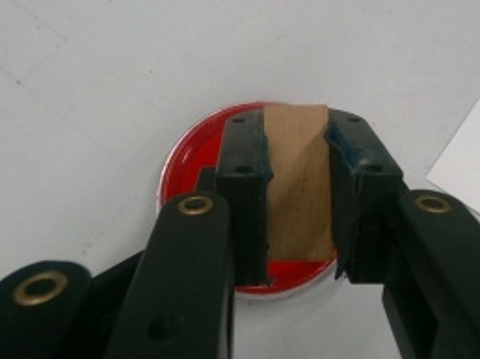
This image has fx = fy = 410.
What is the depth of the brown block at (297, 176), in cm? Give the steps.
True size ≈ 3.8 cm
Endpoints: (296, 106), (300, 258)
Size in pixels = √((300 − 296)² + (258 − 106)²) = 152 px
Distance from the camera = focal length × true size ÷ size in pixels = 410 × 3.8 ÷ 152 = 10.2 cm
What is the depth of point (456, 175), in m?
0.171
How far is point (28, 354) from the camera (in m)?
0.049
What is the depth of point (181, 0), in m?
0.202
